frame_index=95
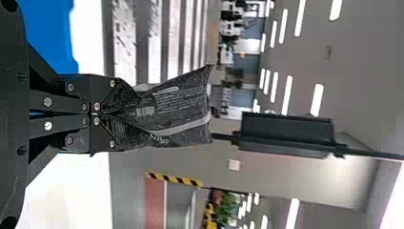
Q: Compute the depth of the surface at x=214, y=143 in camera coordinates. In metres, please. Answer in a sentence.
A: The camera is separated from the surface at x=214, y=143 by 2.47 m.
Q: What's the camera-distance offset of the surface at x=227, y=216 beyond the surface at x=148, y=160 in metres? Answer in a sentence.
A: How much farther the surface at x=227, y=216 is than the surface at x=148, y=160 from the camera: 4.88 m.
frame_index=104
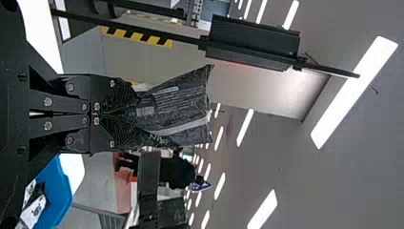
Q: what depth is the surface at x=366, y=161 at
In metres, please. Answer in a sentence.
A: In camera coordinates, the surface at x=366, y=161 has a depth of 1.76 m.
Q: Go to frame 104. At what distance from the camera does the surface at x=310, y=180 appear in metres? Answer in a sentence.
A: The surface at x=310, y=180 appears at a camera distance of 2.44 m.
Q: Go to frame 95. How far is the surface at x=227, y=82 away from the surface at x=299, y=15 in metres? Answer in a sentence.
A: The distance separating the surface at x=227, y=82 and the surface at x=299, y=15 is roughly 6.82 m.
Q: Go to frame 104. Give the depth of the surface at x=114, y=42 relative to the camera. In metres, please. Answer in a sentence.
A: The surface at x=114, y=42 lies at roughly 2.34 m from the camera.
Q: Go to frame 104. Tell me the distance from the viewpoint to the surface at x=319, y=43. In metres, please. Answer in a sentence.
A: Relative to the camera, the surface at x=319, y=43 sits at a depth of 2.82 m.
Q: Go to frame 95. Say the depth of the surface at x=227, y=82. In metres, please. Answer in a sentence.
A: Looking through the camera, the surface at x=227, y=82 is about 12.53 m away.
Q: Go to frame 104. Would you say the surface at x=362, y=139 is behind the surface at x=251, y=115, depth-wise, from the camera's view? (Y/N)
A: N
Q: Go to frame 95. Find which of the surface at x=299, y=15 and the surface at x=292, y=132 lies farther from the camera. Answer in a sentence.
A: As for the surface at x=299, y=15 and the surface at x=292, y=132, the farther away is the surface at x=299, y=15.
